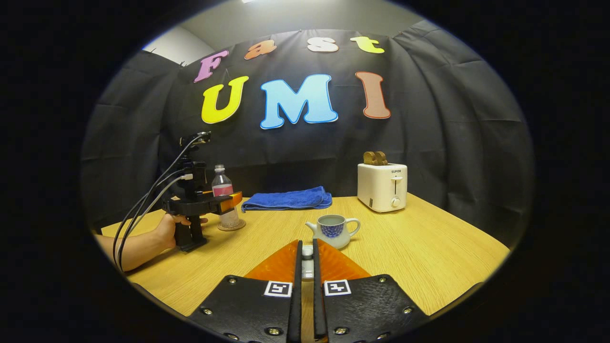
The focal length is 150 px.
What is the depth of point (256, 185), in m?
0.72
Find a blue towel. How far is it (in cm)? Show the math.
Pixel: (312, 198)
Edges: (241, 206), (331, 196)
Size in the image = √((331 − 241)² + (206 − 196)²) = 91 px
Real size ≈ 36.6 cm
Depth = focal length × real size / size in the image = 150 × 36.6 / 91 = 60.3 cm
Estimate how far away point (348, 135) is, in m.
0.64
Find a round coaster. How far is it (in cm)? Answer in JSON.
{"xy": [240, 225], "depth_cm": 40.1}
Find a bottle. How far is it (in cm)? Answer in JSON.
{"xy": [221, 182], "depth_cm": 36.4}
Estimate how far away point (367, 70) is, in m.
0.59
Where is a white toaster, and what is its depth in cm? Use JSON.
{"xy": [382, 179], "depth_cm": 41.9}
